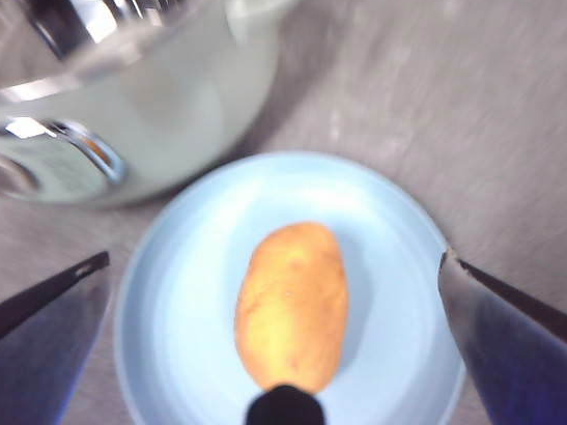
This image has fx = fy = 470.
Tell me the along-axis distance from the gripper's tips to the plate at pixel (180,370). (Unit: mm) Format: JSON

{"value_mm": 101}

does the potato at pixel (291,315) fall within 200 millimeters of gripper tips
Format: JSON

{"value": true}

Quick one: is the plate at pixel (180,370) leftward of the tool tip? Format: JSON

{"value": true}

